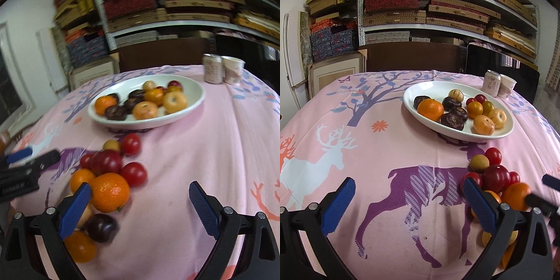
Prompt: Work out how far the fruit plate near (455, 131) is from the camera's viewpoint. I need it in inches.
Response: Close to 7.3 in.

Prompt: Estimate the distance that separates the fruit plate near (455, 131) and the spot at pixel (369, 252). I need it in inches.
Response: It's about 7.4 in.

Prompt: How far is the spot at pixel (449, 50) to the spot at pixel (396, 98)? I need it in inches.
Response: Roughly 38.0 in in a straight line.

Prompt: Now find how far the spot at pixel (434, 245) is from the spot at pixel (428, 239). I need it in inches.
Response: Just about 0.4 in.

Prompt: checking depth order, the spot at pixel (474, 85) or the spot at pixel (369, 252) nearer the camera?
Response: The spot at pixel (369, 252) is in front.

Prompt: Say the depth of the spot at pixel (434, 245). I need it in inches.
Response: It's 4.2 in away.

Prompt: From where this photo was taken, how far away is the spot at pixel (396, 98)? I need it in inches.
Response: 12.8 in.

